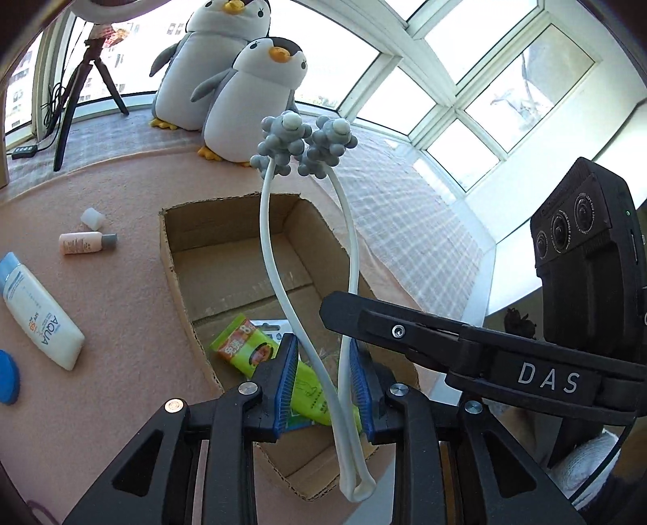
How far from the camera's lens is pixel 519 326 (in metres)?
0.926

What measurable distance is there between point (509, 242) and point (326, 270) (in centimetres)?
122.2

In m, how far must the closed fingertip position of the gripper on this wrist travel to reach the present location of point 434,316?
0.071

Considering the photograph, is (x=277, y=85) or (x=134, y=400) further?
(x=277, y=85)

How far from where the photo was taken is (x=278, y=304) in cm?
26.1

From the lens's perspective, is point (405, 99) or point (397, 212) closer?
point (397, 212)

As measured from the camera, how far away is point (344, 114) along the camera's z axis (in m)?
0.752

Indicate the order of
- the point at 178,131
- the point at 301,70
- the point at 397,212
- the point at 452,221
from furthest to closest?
the point at 452,221 → the point at 397,212 → the point at 178,131 → the point at 301,70

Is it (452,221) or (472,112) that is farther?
(472,112)

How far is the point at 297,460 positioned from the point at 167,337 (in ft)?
0.529

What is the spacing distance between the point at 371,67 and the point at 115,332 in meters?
0.938

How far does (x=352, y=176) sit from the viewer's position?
54.5cm

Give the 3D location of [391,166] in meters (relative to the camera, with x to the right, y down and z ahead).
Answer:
(0.224, -0.370, 0.762)

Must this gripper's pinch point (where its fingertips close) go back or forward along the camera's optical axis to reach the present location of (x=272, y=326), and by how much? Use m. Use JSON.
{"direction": "forward", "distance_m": 0.109}

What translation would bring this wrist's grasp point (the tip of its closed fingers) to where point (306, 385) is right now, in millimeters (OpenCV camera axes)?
(-16, 64, 77)

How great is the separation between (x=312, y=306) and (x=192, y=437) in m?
0.226

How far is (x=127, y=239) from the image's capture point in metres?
0.204

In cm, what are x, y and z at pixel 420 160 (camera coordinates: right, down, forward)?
(50.5, -60.9, 114.2)

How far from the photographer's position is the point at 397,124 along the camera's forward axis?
1093 millimetres

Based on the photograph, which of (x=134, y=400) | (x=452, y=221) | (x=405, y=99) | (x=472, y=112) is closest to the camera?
(x=134, y=400)

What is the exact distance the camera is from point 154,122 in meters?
0.302

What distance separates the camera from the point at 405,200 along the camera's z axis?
0.649 meters

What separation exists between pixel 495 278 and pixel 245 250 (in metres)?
0.887

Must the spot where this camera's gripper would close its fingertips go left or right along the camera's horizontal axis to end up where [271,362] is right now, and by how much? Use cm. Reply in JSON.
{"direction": "left", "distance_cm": 2.2}

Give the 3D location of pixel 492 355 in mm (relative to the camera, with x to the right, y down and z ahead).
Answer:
(41, 19, 48)

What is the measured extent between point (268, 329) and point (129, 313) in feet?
0.457

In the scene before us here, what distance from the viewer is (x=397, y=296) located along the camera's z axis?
1.262 feet
